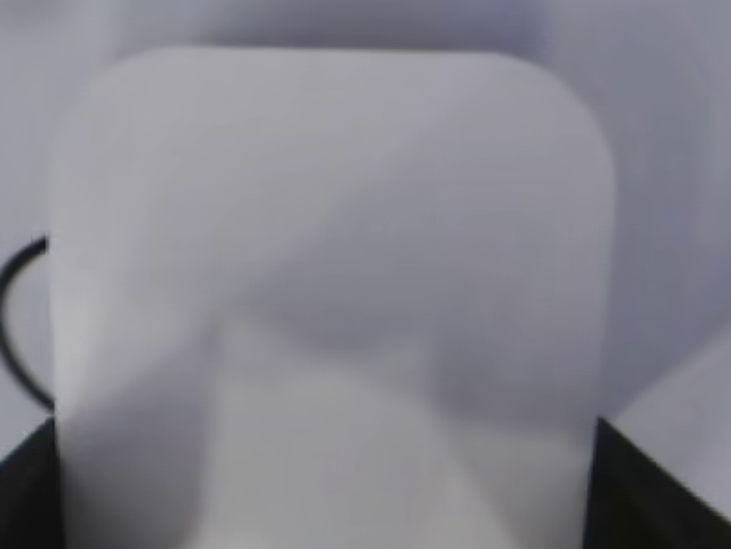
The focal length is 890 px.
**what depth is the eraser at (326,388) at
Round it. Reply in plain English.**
Estimated at 0.10 meters.

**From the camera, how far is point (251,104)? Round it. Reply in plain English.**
Approximately 0.09 meters.

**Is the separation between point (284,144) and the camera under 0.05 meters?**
No.

